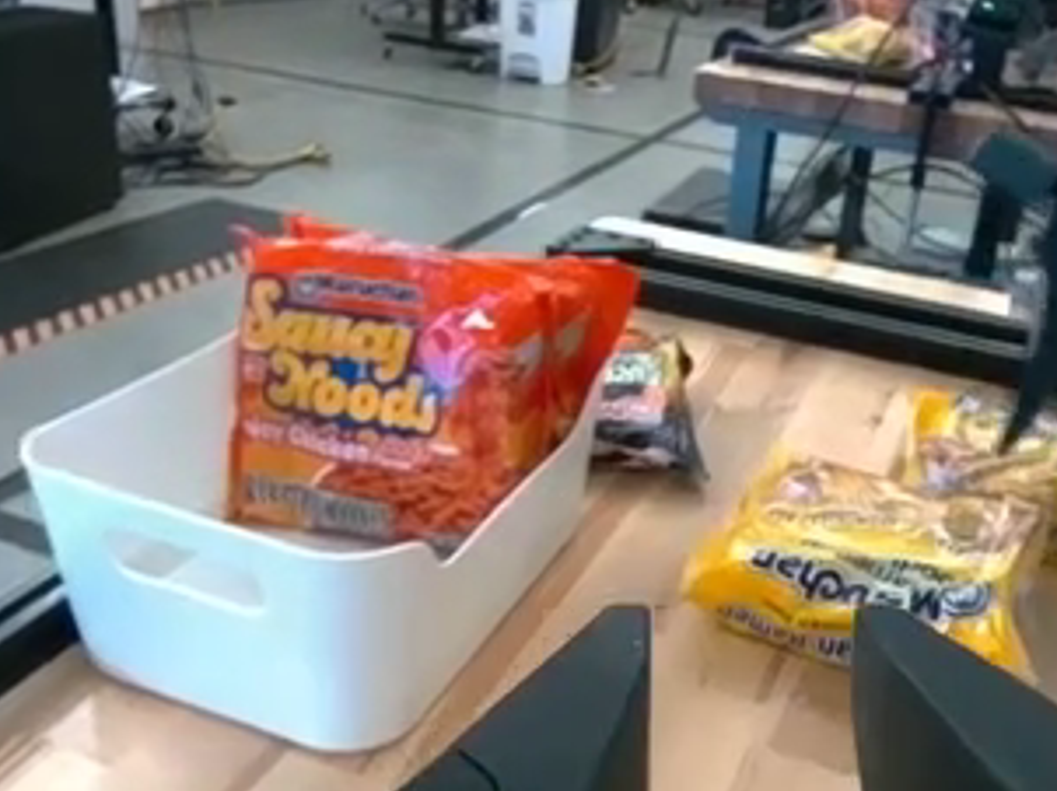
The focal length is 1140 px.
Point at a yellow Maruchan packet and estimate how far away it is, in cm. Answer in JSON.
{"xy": [838, 544], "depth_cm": 43.4}
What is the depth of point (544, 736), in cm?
7.6
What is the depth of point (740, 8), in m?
5.799
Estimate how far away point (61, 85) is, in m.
3.259
